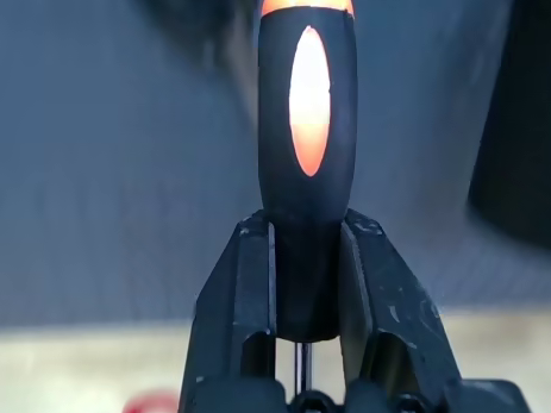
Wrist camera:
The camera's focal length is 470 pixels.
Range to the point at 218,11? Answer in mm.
About 200 mm.
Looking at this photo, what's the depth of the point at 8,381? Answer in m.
Its depth is about 0.330 m.
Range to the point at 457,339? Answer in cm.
Estimated at 40.7 cm.
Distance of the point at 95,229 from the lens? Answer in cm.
Approximately 28.4 cm.
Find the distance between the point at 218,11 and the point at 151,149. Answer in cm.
Estimated: 8.6 cm.
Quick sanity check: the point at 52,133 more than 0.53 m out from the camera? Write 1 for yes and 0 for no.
0
